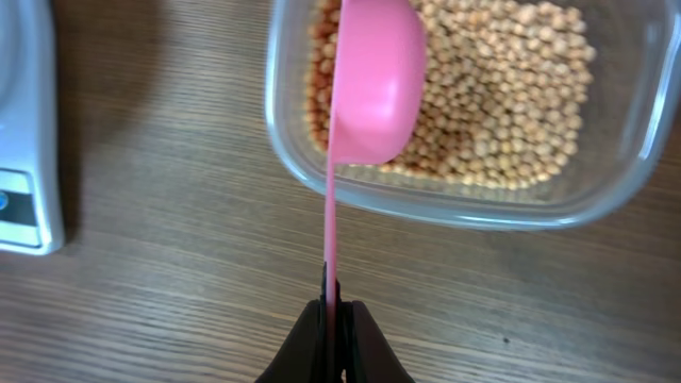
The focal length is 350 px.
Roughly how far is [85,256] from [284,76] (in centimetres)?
21.6

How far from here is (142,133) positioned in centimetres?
23.2

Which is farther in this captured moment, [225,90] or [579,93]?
[225,90]

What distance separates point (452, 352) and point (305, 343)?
7.98 inches

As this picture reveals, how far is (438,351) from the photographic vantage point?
23.4 cm

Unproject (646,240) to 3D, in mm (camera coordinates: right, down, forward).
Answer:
(190, 31, 209)

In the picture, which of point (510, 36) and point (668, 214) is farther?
point (668, 214)

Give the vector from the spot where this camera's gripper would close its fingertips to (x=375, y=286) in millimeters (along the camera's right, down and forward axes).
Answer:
(26, 29, 137)

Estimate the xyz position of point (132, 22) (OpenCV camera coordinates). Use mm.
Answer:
(-132, -109, 220)

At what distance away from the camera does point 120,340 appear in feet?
0.852

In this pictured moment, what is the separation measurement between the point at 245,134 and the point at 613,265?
0.247 meters

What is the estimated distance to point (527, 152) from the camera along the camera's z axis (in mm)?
173

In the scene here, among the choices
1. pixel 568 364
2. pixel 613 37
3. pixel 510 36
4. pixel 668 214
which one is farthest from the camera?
pixel 568 364

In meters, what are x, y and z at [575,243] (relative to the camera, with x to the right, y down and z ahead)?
(0.149, 0.033, 0.214)

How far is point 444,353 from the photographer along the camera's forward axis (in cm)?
23.4

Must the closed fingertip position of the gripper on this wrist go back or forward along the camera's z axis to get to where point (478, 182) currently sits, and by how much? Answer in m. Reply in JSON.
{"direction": "forward", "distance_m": 0.080}

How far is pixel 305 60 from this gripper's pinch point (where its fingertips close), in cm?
11.5

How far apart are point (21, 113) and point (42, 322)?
162mm

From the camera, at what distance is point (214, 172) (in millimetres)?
231

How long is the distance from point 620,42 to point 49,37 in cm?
31.2

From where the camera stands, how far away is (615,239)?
21.1 cm

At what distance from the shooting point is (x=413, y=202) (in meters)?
0.149

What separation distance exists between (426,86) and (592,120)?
0.259ft

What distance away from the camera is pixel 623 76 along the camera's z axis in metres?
0.146

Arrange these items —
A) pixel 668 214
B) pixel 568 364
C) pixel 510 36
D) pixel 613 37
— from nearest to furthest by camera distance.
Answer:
pixel 613 37
pixel 510 36
pixel 668 214
pixel 568 364

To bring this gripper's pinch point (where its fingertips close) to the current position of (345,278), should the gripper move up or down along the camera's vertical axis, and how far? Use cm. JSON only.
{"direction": "down", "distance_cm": 2.4}
